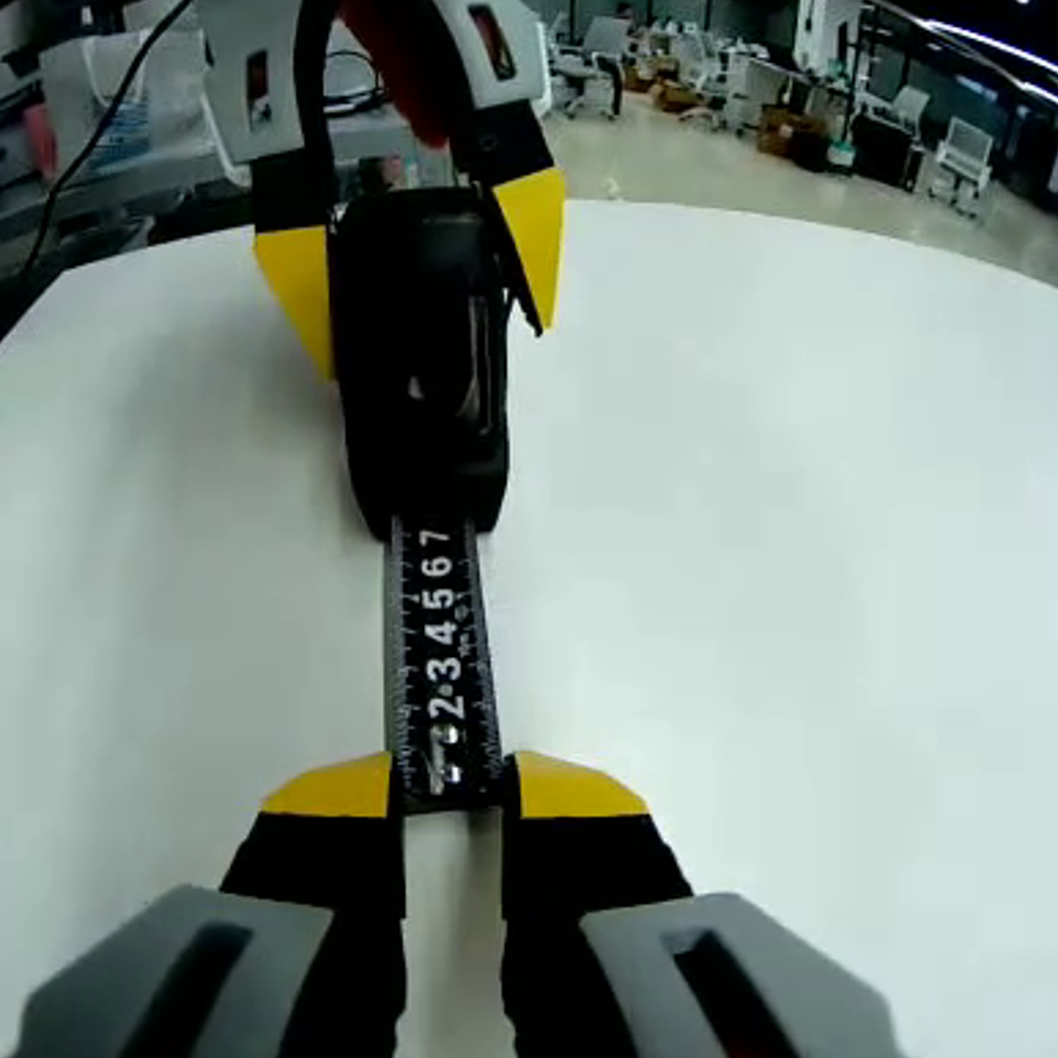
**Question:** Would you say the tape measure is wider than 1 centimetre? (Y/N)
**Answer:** Y

